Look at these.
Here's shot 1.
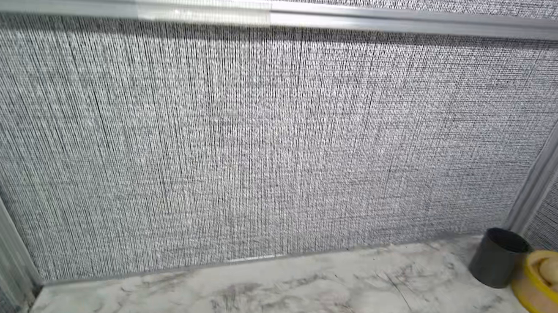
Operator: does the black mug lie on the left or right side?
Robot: Right.
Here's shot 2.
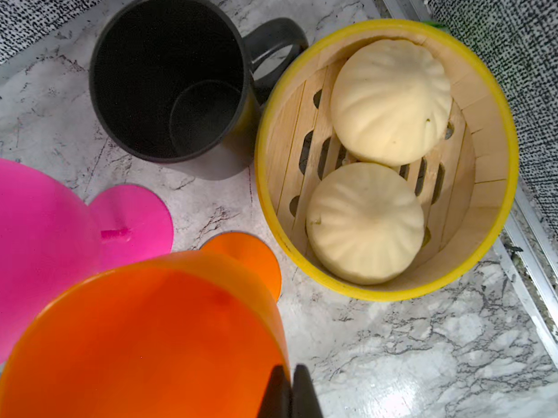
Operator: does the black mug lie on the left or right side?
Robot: Left.
